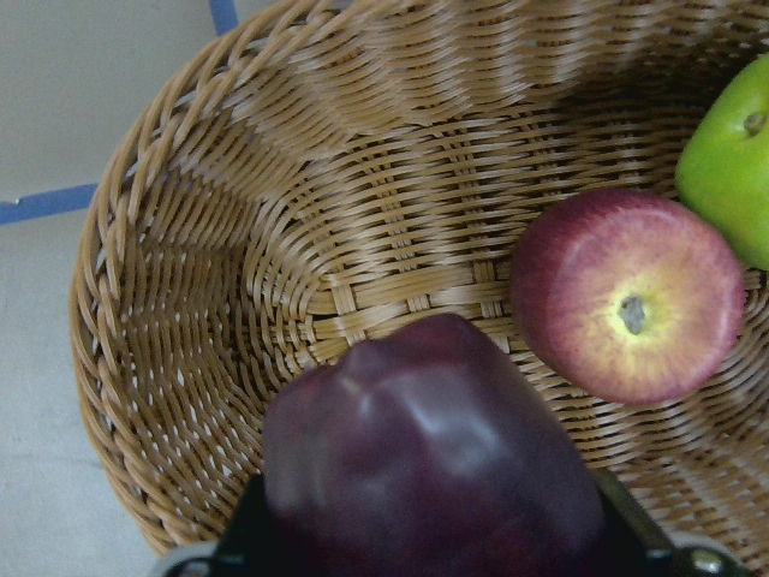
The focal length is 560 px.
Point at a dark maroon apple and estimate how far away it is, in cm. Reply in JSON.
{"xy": [417, 459], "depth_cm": 12.1}
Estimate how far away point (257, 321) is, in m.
0.250
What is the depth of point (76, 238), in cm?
24.7
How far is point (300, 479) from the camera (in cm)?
13.0
